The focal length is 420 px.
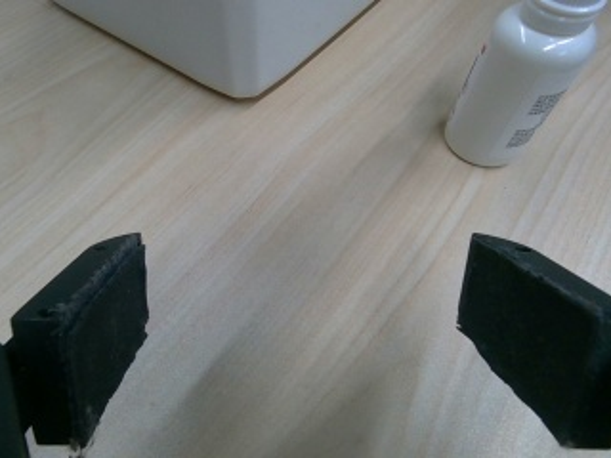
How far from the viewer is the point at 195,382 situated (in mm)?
124

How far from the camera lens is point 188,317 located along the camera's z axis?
0.134 m

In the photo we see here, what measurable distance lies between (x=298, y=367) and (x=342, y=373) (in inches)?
0.53

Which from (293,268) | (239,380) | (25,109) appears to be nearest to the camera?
(239,380)

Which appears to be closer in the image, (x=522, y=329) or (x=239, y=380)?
(x=522, y=329)

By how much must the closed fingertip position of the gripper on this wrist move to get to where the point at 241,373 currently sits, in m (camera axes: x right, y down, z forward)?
(-0.019, 0.037, 0.013)

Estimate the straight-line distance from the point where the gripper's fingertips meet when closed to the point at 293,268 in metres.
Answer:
0.033

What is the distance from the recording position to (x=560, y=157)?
180 millimetres

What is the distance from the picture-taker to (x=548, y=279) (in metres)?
0.076

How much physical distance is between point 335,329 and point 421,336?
28 mm

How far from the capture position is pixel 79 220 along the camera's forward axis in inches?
5.92

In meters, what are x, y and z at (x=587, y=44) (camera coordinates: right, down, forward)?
(0.083, -0.055, 0.131)

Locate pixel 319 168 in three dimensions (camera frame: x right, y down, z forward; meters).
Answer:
(0.005, -0.024, 0.169)

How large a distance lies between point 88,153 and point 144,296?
0.103m

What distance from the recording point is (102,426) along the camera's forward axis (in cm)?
11.6

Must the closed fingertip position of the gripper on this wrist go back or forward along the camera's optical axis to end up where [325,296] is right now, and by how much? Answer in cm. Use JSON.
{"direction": "forward", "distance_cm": 2.7}

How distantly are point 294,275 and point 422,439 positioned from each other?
0.062 m

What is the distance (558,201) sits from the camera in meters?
0.169

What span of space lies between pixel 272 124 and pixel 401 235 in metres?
0.073

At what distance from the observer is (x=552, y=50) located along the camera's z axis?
0.130 m

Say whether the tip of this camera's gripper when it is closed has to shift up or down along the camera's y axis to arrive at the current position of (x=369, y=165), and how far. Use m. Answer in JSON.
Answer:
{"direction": "up", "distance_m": 0.034}

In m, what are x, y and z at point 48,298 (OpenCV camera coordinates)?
(-0.043, 0.012, 0.065)

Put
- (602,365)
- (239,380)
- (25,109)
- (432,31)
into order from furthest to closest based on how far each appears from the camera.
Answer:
1. (432,31)
2. (25,109)
3. (239,380)
4. (602,365)

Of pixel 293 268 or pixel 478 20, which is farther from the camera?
pixel 478 20

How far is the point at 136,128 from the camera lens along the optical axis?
0.574ft

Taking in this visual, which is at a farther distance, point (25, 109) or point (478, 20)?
point (478, 20)

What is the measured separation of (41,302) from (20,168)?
0.128 m
